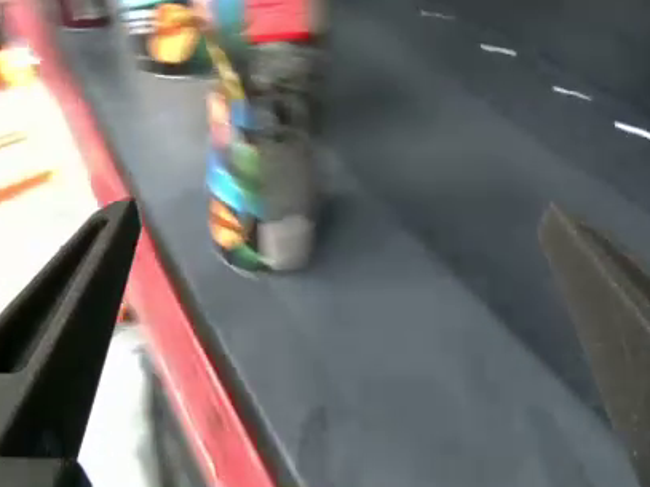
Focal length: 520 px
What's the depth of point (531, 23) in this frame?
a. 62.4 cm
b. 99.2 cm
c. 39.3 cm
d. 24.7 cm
c.

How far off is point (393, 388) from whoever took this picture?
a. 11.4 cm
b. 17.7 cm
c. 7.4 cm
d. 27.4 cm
d.

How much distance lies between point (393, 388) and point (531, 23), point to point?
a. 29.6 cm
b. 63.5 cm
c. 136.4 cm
a.

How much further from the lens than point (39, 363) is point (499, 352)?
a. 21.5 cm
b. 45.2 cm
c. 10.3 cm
a.

